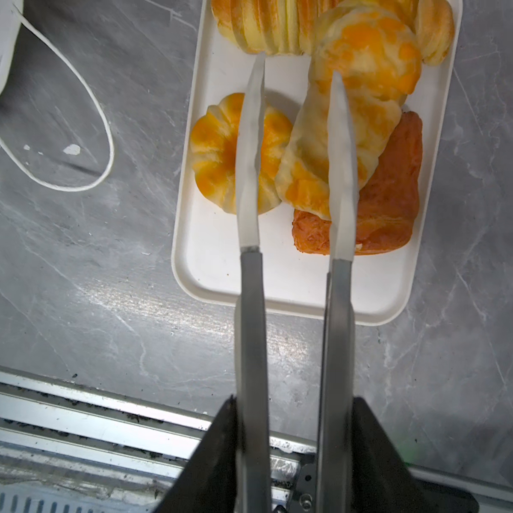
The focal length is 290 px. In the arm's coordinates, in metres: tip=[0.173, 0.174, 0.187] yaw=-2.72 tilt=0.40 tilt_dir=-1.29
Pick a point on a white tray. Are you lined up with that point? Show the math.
White tray: pixel (290, 285)
Where the gripper would land: (278, 290)
Gap right in the image ≈ 0.011 m
Gap up in the image ≈ 0.004 m
Image right, in the arm's axes = (cos(yaw), sin(yaw)) = (cos(-2.72), sin(-2.72)) = (-0.912, -0.409)
Image up, in the arm's axes = (-sin(yaw), cos(yaw)) = (0.409, -0.912)
Move = gap right × image right + gap up × image up = 0.011 × (-0.912, -0.409) + 0.004 × (0.409, -0.912) = (-0.008, -0.008) m
Goal = tip + move = (0.173, 0.174) + (-0.008, -0.008) = (0.165, 0.166) m
Length of the move = √((-0.008)² + (-0.008)²) = 0.011 m
Lined up (within 0.02 m)? 0.011 < 0.02, so yes
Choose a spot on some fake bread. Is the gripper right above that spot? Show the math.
Fake bread: pixel (375, 124)
Where the gripper would land: (278, 290)
Gap right in the image ≈ 0.064 m
Gap up in the image ≈ 0.120 m
Image right, in the arm's axes = (cos(yaw), sin(yaw)) = (cos(-2.72), sin(-2.72)) = (-0.912, -0.409)
Image up, in the arm's axes = (-sin(yaw), cos(yaw)) = (0.409, -0.912)
Move = gap right × image right + gap up × image up = 0.064 × (-0.912, -0.409) + 0.120 × (0.409, -0.912) = (-0.009, -0.136) m
Goal = tip + move = (0.173, 0.174) + (-0.009, -0.136) = (0.164, 0.038) m
Length of the move = √((-0.009)² + (-0.136)²) = 0.136 m
Lined up (within 0.02 m)? 0.136 ≥ 0.02, so no
